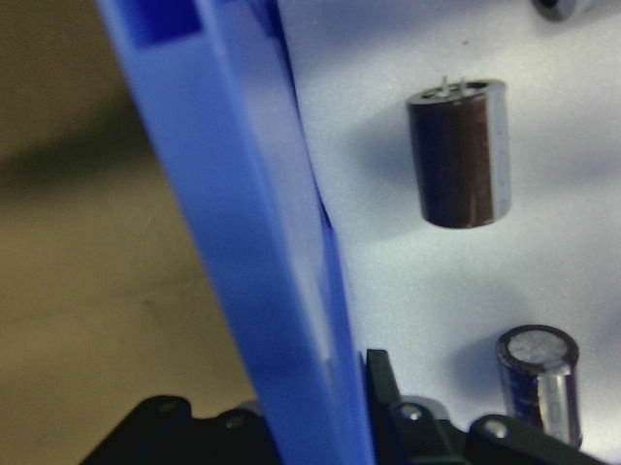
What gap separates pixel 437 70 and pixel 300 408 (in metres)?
0.151

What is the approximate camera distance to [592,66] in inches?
7.28

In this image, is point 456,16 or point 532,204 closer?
point 456,16

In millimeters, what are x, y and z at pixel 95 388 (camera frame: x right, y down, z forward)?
(-124, 88, 253)

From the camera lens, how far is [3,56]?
0.179 meters

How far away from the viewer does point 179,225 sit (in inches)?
8.50

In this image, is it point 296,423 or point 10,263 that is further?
point 10,263

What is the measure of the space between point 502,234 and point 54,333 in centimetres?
23.5

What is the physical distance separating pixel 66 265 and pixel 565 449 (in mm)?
219

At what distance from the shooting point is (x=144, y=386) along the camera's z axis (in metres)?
0.254

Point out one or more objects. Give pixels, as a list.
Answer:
- brown cylinder (456, 155)

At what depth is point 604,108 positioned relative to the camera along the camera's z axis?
0.192m

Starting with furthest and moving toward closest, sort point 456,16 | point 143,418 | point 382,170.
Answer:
1. point 382,170
2. point 456,16
3. point 143,418

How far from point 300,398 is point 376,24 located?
147 millimetres

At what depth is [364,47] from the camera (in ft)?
0.588

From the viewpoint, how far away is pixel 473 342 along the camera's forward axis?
0.799ft

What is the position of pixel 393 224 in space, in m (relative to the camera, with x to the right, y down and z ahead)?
(0.037, -0.004, 0.213)

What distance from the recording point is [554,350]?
220 millimetres
